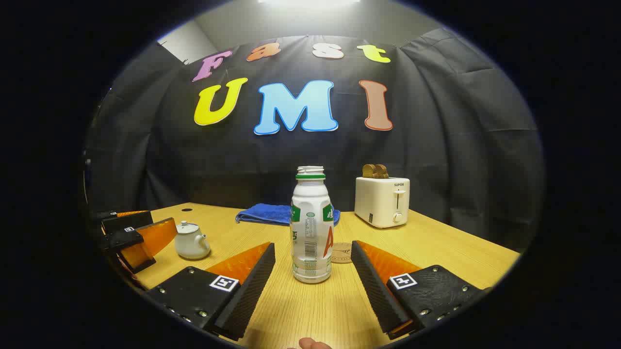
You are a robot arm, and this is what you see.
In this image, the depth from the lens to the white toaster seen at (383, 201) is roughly 38.9 cm.
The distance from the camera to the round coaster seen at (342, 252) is 28.2 cm.
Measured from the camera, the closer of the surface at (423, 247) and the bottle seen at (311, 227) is the bottle seen at (311, 227).
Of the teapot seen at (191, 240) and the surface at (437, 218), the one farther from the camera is the surface at (437, 218).
